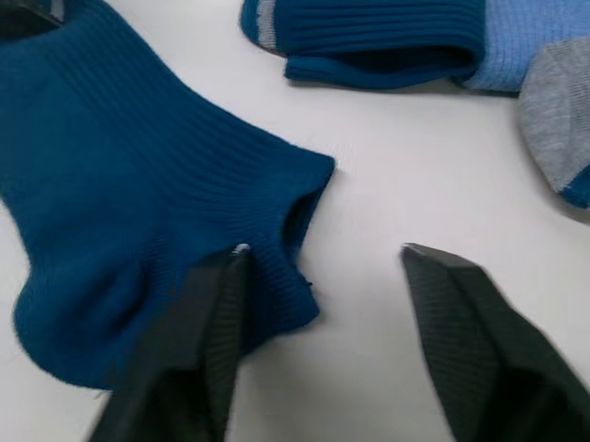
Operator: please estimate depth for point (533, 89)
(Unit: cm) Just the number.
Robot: 12.9
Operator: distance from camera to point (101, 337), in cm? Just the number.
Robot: 9.3
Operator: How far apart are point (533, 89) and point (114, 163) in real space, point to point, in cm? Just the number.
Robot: 15.0
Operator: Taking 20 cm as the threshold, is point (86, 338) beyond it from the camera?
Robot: no
